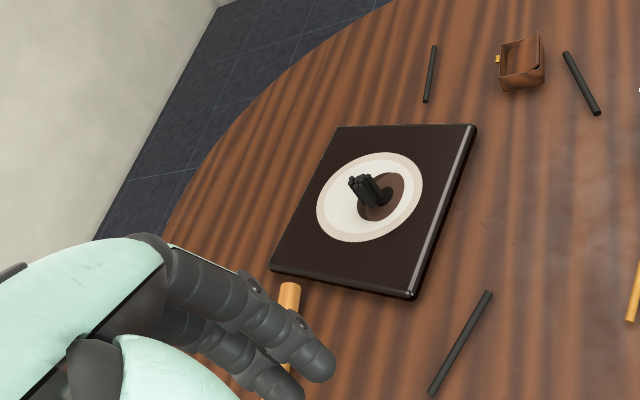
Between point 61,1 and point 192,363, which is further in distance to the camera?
point 61,1

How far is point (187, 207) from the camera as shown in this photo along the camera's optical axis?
1.202 meters

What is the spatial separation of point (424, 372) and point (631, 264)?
0.971ft

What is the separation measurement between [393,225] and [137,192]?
89.33 inches

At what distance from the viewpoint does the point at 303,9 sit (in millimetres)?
3121

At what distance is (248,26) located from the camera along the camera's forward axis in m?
3.362

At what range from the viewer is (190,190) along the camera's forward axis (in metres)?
1.237

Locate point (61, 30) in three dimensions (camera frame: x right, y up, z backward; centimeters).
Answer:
(-135.8, 89.1, -272.8)

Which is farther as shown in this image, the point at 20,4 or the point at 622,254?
the point at 20,4

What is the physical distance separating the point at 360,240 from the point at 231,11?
125.81 inches

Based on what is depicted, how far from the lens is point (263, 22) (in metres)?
3.287

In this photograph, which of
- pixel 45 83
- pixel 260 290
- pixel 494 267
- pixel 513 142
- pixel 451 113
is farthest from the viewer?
pixel 45 83

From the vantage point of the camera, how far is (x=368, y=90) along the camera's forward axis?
3.691ft

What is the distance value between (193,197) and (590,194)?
831 mm

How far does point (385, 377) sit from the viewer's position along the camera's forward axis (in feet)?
2.370

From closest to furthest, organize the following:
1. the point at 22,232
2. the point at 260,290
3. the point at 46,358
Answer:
the point at 46,358, the point at 260,290, the point at 22,232

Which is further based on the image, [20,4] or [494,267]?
[20,4]

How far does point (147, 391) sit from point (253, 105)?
129.0 cm

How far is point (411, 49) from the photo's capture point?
3.725 ft

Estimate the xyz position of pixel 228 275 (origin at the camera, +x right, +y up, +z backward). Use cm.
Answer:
(-2.4, -2.0, -13.9)

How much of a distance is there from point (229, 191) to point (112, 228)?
1807 mm

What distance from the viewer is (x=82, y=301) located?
0.079m

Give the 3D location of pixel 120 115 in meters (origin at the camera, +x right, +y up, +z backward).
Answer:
(-1.149, 0.487, -2.991)
